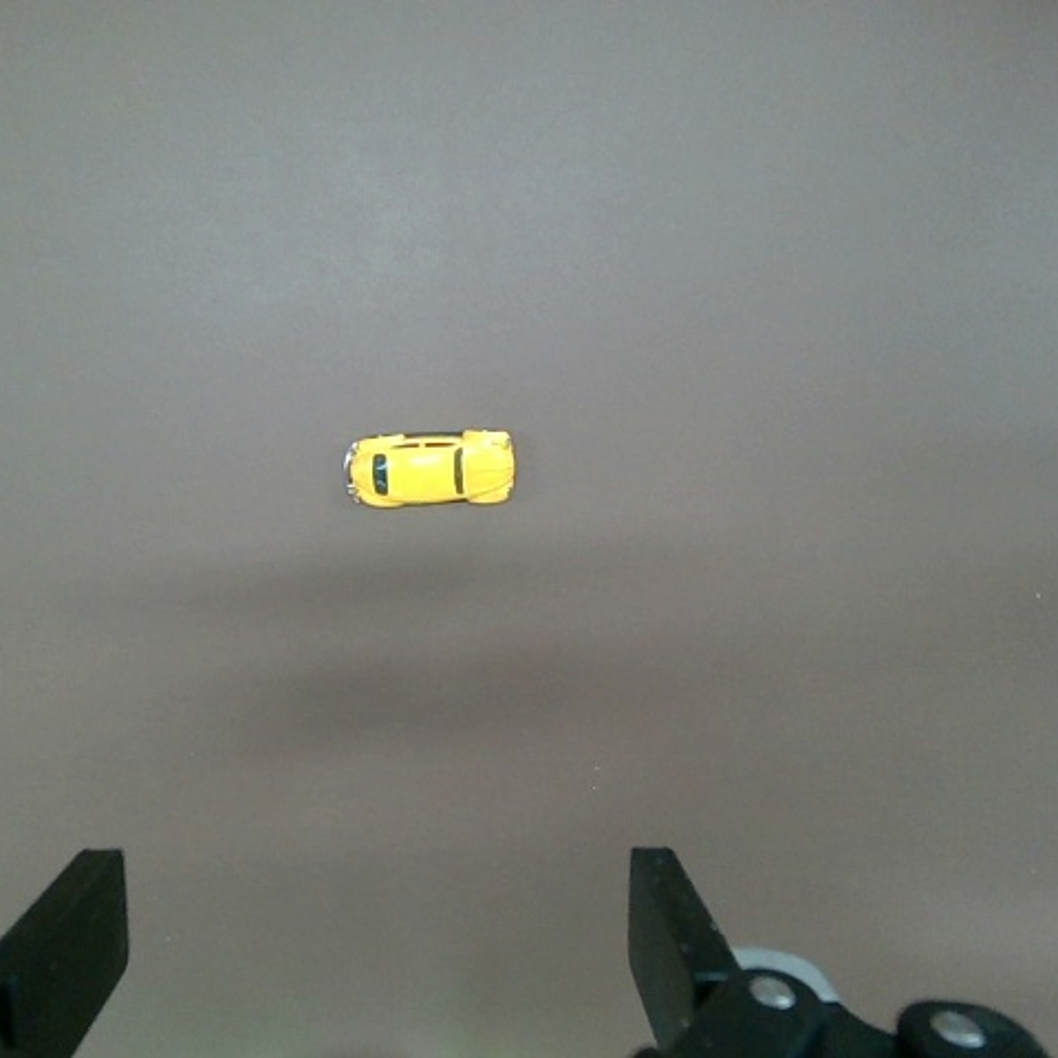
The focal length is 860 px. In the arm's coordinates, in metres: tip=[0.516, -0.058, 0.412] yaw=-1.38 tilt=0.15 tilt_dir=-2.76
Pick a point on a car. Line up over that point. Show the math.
Car: pixel (391, 468)
Where the gripper would land: (400, 497)
Gap right in the picture ≈ -0.006 m
Gap up in the picture ≈ 0.018 m
Picture right, in the arm's axes = (cos(yaw), sin(yaw)) = (cos(-1.38), sin(-1.38)) = (0.190, -0.982)
Picture up, in the arm's axes = (-sin(yaw), cos(yaw)) = (0.982, 0.190)
Move = gap right · picture right + gap up · picture up = -0.006 · (0.190, -0.982) + 0.018 · (0.982, 0.190) = (0.017, 0.009) m
Goal = tip + move = (0.516, -0.058) + (0.017, 0.009) = (0.533, -0.049) m
Length of the move = √(0.017² + 0.009²) = 0.019 m
Lined up already (within 0.02 m)? 0.019 < 0.02, so yes
